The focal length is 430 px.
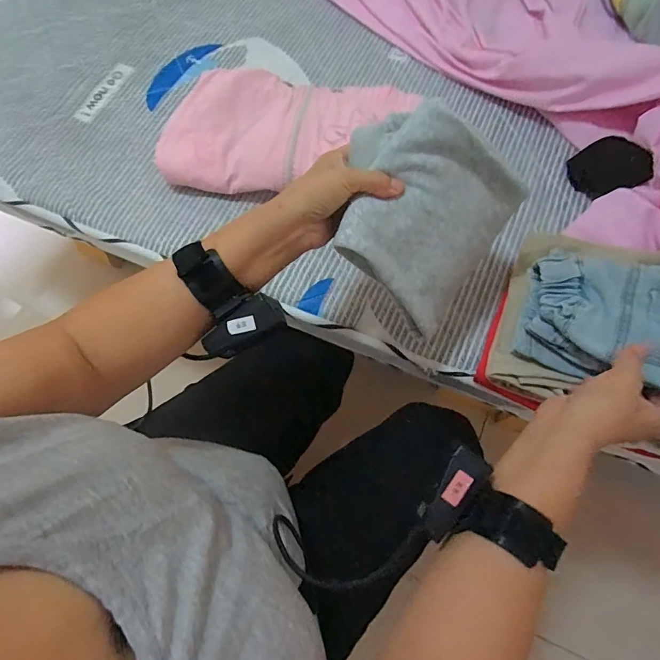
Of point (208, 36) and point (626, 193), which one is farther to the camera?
point (208, 36)

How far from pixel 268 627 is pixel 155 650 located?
64 mm

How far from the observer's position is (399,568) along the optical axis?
42.7 centimetres

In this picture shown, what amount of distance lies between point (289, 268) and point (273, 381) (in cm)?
16.2

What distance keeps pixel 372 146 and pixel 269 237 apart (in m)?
0.125

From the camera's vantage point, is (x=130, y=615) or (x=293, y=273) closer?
(x=130, y=615)

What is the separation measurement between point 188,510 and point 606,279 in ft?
1.388

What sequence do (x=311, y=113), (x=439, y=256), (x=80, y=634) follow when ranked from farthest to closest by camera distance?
(x=311, y=113) → (x=439, y=256) → (x=80, y=634)

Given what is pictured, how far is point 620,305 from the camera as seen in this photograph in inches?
15.80

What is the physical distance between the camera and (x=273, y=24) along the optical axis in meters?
0.715

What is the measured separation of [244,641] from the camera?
230 millimetres

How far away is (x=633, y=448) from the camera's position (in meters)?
0.433

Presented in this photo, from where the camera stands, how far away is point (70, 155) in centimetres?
61.0

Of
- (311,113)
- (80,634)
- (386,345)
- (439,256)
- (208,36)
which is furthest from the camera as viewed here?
(208,36)

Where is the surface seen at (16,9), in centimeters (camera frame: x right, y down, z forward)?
(-53.6, -54.7, 72.8)

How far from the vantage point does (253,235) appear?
0.350 metres

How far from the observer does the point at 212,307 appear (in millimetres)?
351

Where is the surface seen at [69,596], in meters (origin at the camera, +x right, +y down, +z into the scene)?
(-0.123, 0.125, 0.200)

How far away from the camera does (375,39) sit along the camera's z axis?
27.51 inches

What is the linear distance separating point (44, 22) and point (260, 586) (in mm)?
923

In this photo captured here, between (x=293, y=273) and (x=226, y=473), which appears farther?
(x=293, y=273)

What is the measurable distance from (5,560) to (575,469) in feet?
1.096

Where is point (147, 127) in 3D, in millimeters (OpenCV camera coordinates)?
(-270, -299, 629)
